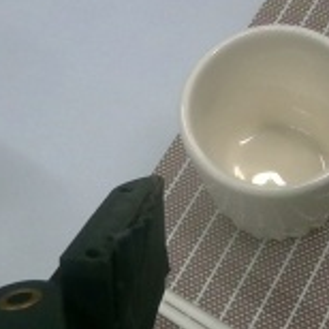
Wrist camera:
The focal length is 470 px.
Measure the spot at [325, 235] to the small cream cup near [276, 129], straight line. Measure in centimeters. around 5.6 centimeters
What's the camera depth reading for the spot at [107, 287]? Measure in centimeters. around 7.2 centimeters
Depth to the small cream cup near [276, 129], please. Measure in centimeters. around 21.9 centimeters
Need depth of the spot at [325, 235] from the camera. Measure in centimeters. around 19.5 centimeters
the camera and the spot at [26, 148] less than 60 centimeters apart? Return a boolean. true
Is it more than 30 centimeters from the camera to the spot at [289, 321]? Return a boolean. false
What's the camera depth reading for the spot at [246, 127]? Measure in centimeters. around 21.2 centimeters
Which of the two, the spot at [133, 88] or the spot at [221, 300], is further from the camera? the spot at [133, 88]
